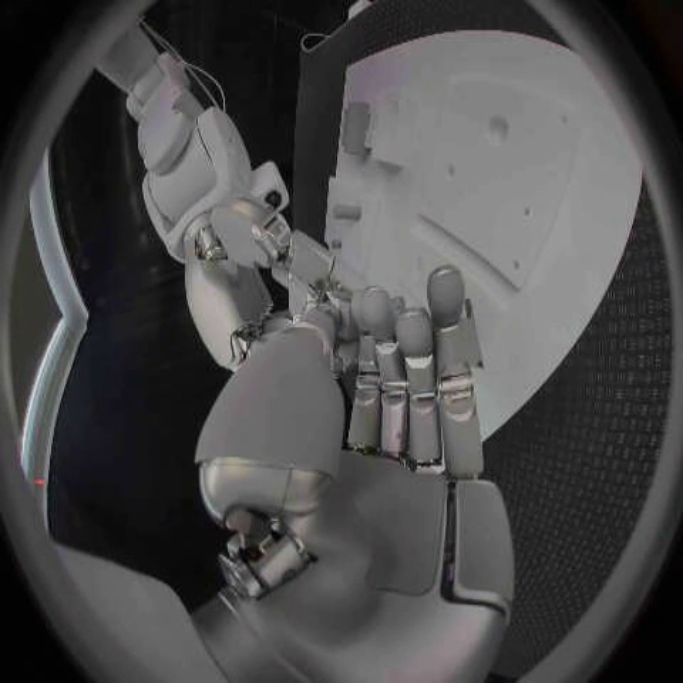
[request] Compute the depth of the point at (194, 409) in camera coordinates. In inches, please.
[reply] I'd say 26.8in.
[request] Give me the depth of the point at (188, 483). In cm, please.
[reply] It's roughly 49.7cm from the lens.
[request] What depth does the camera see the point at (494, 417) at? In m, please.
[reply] Its depth is about 0.140m.
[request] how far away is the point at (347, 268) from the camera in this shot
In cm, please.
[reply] The camera is 30.9cm from the point at (347, 268).
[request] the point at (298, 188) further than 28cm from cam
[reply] Yes
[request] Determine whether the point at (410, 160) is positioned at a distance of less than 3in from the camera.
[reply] No
